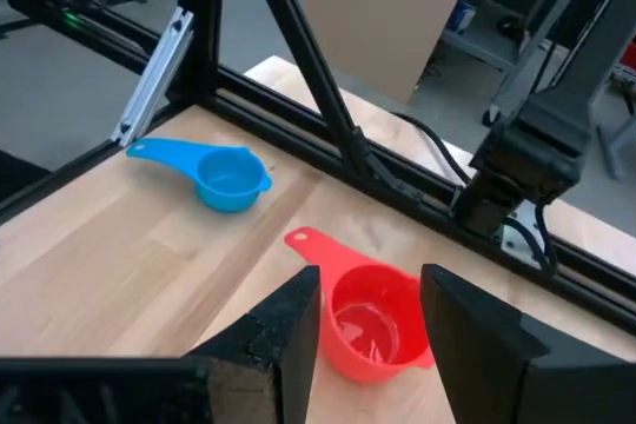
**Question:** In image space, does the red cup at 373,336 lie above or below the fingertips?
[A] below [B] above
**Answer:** A

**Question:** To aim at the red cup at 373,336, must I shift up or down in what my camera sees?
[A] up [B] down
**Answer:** B

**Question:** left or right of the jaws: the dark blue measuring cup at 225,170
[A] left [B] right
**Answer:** A

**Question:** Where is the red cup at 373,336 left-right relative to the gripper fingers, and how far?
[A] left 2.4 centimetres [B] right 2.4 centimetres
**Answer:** B

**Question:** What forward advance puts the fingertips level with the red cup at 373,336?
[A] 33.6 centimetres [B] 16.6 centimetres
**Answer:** B

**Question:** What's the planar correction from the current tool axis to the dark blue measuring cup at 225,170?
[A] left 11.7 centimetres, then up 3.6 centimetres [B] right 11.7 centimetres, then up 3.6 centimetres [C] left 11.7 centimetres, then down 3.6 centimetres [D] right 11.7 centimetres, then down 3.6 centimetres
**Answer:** C

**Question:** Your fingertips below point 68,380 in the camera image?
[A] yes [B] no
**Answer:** B

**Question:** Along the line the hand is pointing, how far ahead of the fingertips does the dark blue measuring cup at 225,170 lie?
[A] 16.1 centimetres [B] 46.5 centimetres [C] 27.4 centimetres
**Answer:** C

